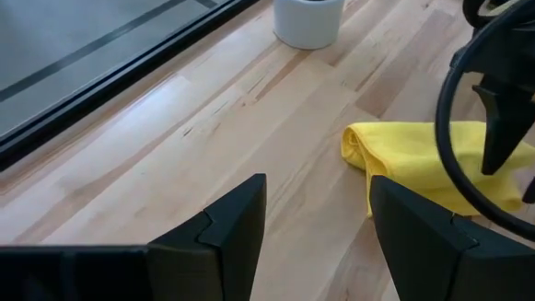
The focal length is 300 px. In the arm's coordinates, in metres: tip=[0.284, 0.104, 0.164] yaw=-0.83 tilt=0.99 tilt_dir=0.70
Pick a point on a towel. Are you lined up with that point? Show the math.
Towel: pixel (388, 147)
Where the gripper would land, going straight down: (297, 287)
Gap right in the image ≈ 0.085 m
Gap up in the image ≈ 0.116 m
Image right, in the arm's axes = (cos(yaw), sin(yaw)) = (cos(-0.83), sin(-0.83)) = (0.675, -0.738)
Image up, in the arm's axes = (-sin(yaw), cos(yaw)) = (0.738, 0.675)
Move = gap right * image right + gap up * image up = 0.085 * (0.675, -0.738) + 0.116 * (0.738, 0.675) = (0.143, 0.016) m
New position = tip + move = (0.284, 0.104) + (0.143, 0.016) = (0.427, 0.120) m
Length of the move = sqrt(0.143^2 + 0.016^2) = 0.144 m
Lined up (within 0.02 m)? 0.144 >= 0.02, so no
